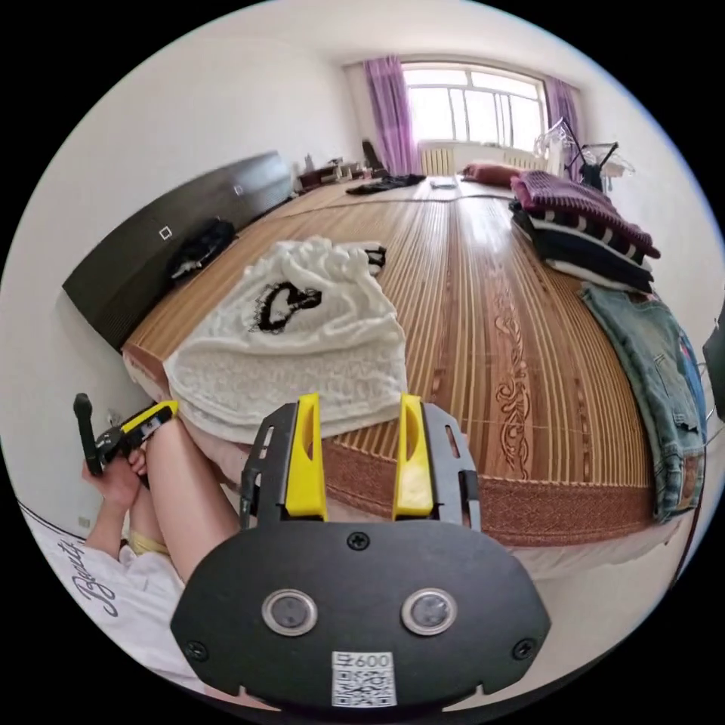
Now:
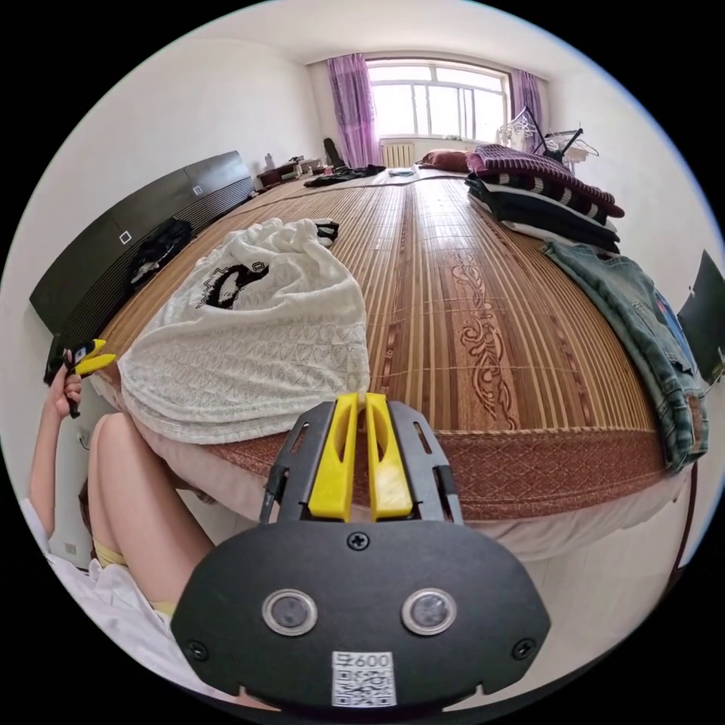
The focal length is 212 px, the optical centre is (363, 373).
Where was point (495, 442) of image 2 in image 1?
[509, 488]
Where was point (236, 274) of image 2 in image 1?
[286, 292]
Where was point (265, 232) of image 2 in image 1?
[316, 254]
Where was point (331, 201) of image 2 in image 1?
[375, 216]
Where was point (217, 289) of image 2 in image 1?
[268, 306]
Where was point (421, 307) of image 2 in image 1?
[465, 358]
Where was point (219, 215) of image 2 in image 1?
[259, 215]
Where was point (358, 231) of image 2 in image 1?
[405, 258]
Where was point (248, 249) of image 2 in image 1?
[300, 273]
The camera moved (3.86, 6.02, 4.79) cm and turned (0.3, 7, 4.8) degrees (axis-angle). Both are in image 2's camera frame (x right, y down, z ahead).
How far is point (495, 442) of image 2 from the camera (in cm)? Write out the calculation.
In image 1: (509, 488)
Lens distortion: too large to triangulate
Estimated depth ≈ 17.2 cm
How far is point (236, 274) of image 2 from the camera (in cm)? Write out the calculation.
In image 1: (286, 292)
Lens distortion: too large to triangulate
Estimated depth ≈ 46.3 cm
